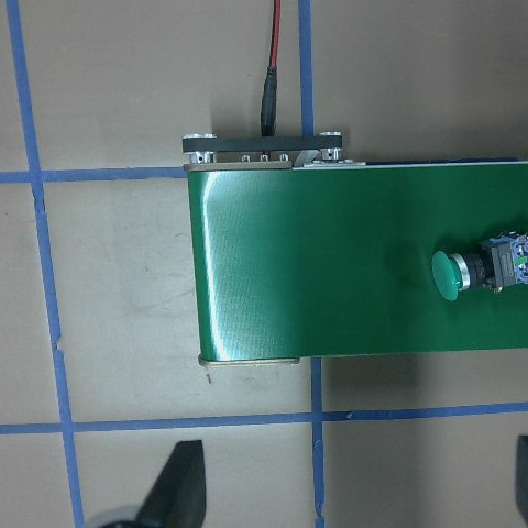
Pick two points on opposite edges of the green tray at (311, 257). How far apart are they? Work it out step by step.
Actual span ~ 14.7 cm
Opposite edges: (426, 166), (432, 350)
Span in pixels = sqrt((432 - 426)**2 + (350 - 166)**2) = 184 px
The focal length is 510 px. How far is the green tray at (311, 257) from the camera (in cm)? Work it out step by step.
Distance from the camera = focal length * actual span / span in pixels = 510 * 14.7 / 184 = 40.7 cm
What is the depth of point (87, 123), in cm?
43.6
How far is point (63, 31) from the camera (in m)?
0.422
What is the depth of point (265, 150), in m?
0.391
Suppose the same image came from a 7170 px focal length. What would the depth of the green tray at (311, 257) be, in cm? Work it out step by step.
Distance from the camera = focal length * actual span / span in pixels = 7170 * 14.7 / 184 = 572.8 cm
